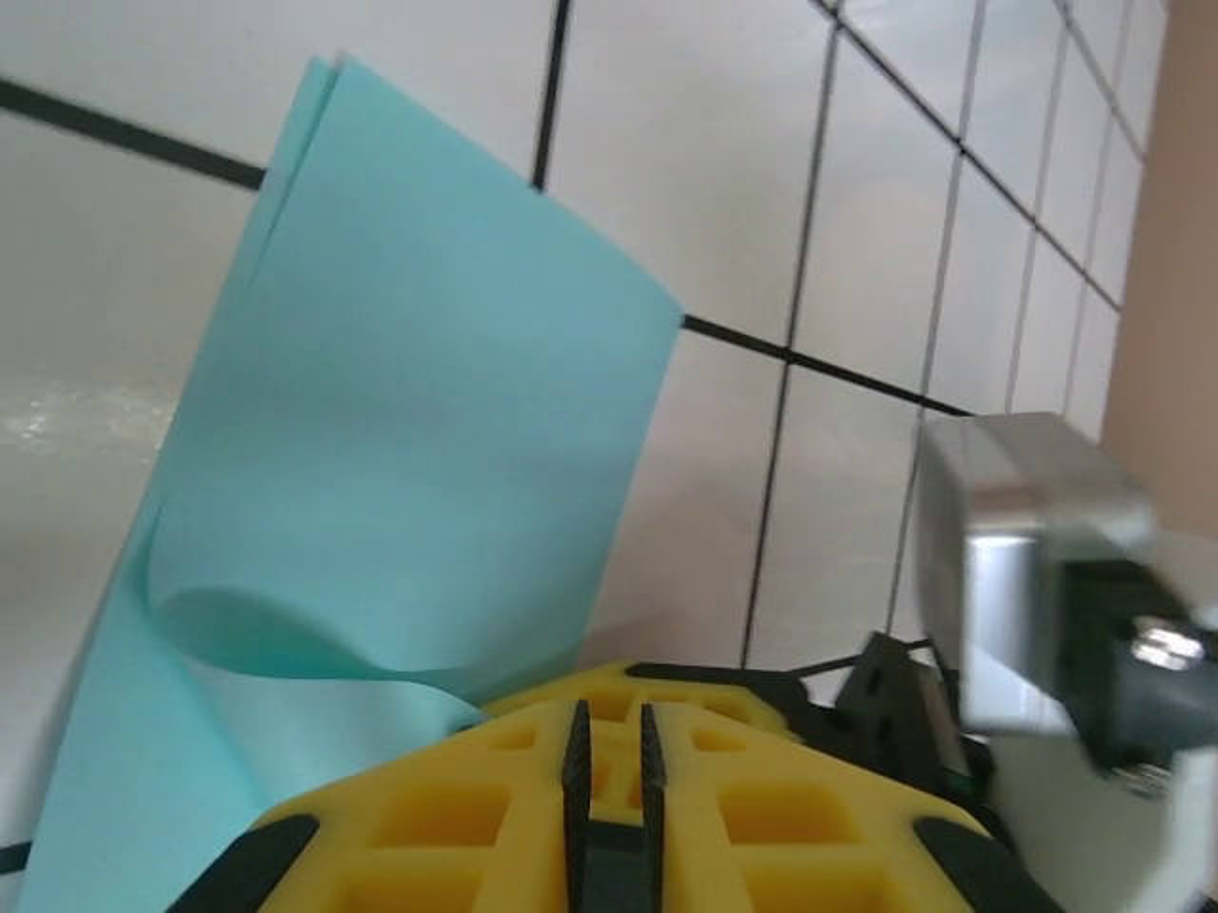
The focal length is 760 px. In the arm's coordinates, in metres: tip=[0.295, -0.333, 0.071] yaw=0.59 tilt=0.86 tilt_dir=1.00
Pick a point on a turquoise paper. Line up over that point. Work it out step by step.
Turquoise paper: at (366, 552)
Going straight down, the gripper lands at: (366, 614)
Error right in the image ≈ 0.001 m
Error up in the image ≈ 0.012 m
Image right, in the arm's axes = (cos(yaw), sin(yaw)) = (cos(0.59), sin(0.59)) = (0.831, 0.556)
Image up, in the arm's axes = (-sin(yaw), cos(yaw)) = (-0.556, 0.831)
Move = error right × image right + error up × image up = 0.001 × (0.831, 0.556) + 0.012 × (-0.556, 0.831) = (-0.006, 0.011) m
New position = tip + move = (0.295, -0.333) + (-0.006, 0.011) = (0.289, -0.322) m
Distance to move = √((-0.006)² + 0.011²) = 0.013 m
Already lined up (within 0.02 m)? 0.013 < 0.02, so yes
